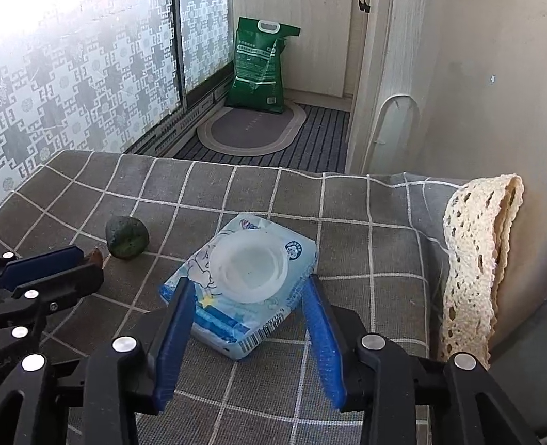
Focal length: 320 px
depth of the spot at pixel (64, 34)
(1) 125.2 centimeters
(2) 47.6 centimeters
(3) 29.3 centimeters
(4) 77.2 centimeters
2

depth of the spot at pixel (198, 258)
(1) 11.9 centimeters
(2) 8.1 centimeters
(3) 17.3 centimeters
3

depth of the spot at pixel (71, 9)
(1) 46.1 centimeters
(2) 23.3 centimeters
1

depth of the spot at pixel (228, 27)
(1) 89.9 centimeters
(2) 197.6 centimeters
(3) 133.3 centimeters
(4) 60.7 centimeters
3

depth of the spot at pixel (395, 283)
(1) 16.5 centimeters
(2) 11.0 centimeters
1

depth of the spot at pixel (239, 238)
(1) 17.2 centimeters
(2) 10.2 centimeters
1

